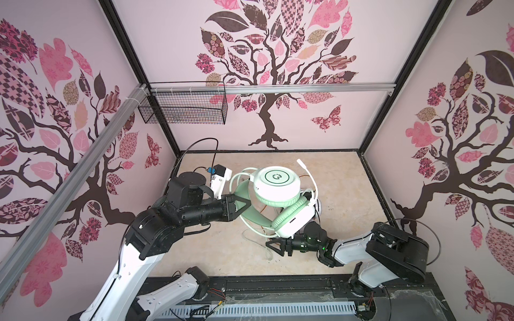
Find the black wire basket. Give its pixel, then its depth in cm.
(212, 109), 82.5 cm
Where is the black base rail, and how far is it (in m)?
(291, 289), 0.770 m
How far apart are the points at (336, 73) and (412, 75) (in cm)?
32.9
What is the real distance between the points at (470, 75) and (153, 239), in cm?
101.0
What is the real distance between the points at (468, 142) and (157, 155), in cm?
130.2
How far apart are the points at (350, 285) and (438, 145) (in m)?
0.631
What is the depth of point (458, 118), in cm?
66.3
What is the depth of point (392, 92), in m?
0.946
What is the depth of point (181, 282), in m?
0.601
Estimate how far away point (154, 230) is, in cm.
35.9
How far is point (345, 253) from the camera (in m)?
0.597
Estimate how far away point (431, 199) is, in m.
0.778
